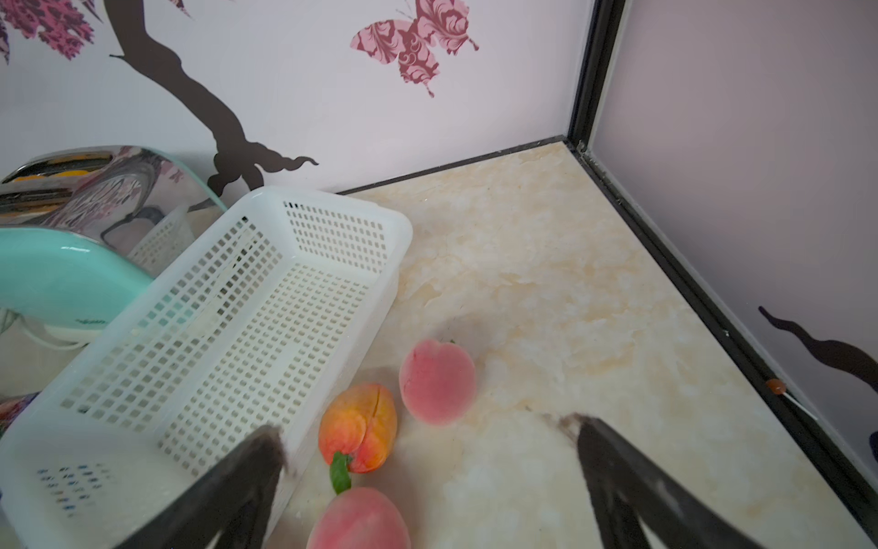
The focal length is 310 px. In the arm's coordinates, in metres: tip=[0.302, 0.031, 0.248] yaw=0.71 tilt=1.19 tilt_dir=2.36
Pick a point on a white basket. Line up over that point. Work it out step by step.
White basket: pixel (242, 340)
Spot straight below the gripper: (477, 513)
Gap right in the picture ≈ -0.294 m
Gap up in the picture ≈ 0.171 m
Picture right, in the arm's axes = (cos(yaw), sin(yaw)) = (cos(0.71), sin(0.71)) = (0.758, 0.652)
Picture up, in the arm's axes = (-sin(yaw), cos(yaw)) = (-0.652, 0.758)
Move = gap right * picture right + gap up * picture up = -0.294 * (0.758, 0.652) + 0.171 * (-0.652, 0.758) = (-0.334, -0.062) m
New position = tip + move = (0.302, 0.031) + (-0.334, -0.062) = (-0.032, -0.031) m
Distance to move = sqrt((-0.334)^2 + (-0.062)^2) = 0.340 m
Already lined up (within 0.02 m)? 0.340 >= 0.02, so no
